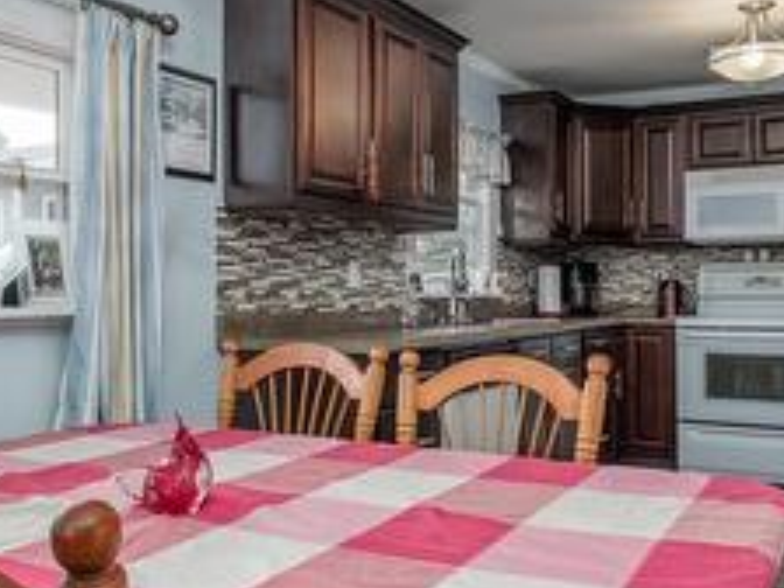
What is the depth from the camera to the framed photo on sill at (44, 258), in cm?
242.0
